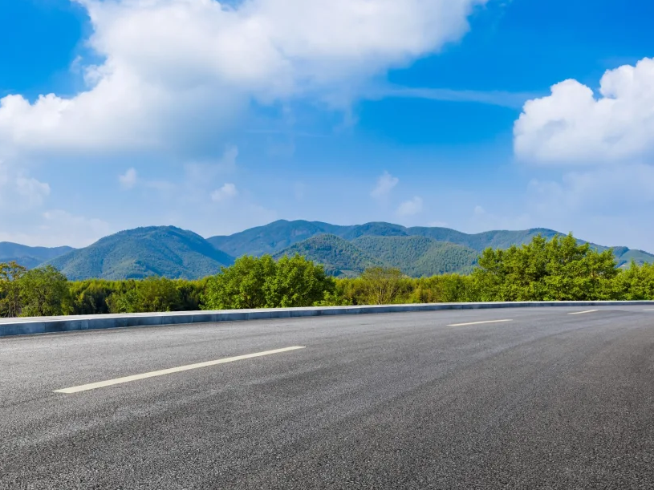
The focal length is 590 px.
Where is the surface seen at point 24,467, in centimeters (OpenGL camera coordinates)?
(-144, -107, -258)

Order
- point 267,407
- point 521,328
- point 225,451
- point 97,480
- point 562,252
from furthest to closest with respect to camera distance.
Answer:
1. point 562,252
2. point 521,328
3. point 267,407
4. point 225,451
5. point 97,480

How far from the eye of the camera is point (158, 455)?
2.92 meters

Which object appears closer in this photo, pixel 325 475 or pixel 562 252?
pixel 325 475

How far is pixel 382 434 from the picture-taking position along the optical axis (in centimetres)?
362

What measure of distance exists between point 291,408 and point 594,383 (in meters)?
3.36

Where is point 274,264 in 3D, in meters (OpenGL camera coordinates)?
(-6.80, -2.48, -73.77)

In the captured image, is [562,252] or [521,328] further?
[562,252]

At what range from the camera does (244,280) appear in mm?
71008

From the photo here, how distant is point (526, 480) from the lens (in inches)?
117

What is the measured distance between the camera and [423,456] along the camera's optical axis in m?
3.22

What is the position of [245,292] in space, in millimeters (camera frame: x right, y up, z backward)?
(-10004, -5789, -70443)

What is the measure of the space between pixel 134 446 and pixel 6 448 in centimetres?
67

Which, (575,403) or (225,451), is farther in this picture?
(575,403)

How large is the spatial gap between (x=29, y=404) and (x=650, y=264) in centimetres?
8828

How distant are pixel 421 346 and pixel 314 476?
19.7ft

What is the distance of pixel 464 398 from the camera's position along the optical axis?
4886 millimetres

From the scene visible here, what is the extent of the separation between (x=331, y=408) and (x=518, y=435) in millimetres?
1210

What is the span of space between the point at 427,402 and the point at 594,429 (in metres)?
1.09

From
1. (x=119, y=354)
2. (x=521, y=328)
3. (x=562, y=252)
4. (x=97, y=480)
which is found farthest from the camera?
(x=562, y=252)

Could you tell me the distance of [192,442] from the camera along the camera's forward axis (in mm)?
3178

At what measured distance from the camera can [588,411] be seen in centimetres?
473

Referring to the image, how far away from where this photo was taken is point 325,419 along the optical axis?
3.91 metres
